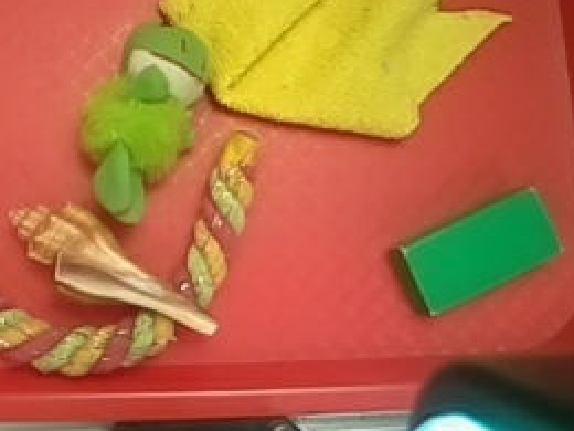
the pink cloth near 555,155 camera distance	not found
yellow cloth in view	true
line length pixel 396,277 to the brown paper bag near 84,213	no brown paper bag in view
